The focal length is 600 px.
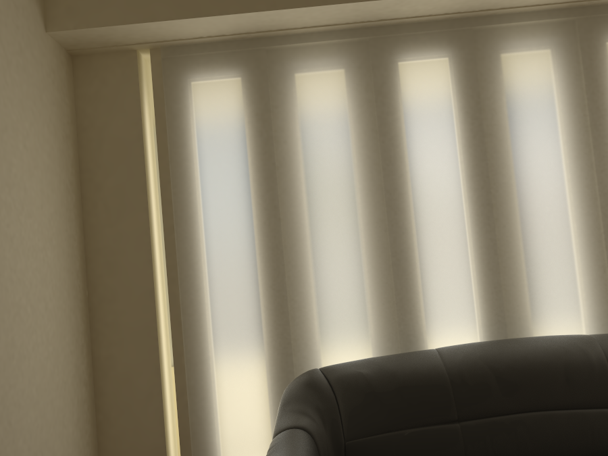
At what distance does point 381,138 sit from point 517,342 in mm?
1214

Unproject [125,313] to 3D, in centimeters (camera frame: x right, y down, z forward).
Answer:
(-93, 44, 312)

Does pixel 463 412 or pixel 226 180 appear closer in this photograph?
pixel 463 412

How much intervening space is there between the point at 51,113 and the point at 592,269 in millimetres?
2797

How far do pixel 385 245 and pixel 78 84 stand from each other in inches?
72.4

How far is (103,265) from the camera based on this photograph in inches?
124

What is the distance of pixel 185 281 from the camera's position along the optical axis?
122 inches

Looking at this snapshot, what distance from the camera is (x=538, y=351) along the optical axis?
2692 mm

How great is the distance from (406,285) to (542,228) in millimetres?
763

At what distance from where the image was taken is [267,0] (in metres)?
2.90

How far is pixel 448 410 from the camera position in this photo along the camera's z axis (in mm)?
2594

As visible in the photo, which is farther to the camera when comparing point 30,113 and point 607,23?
point 607,23

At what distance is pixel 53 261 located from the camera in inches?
109

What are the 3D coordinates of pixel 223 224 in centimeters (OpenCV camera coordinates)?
(-42, -2, 312)

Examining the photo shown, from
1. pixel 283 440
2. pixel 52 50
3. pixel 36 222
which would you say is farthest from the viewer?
pixel 52 50

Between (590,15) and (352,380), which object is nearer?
(352,380)

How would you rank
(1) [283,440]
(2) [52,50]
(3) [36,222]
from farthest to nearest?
(2) [52,50] → (3) [36,222] → (1) [283,440]

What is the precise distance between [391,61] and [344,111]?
36 centimetres

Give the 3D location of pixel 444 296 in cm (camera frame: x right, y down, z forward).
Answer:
(72, 35, 305)

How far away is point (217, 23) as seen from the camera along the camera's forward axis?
9.81ft

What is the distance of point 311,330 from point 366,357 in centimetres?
31

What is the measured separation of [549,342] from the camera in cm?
275

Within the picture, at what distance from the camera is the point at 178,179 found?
3.14 m
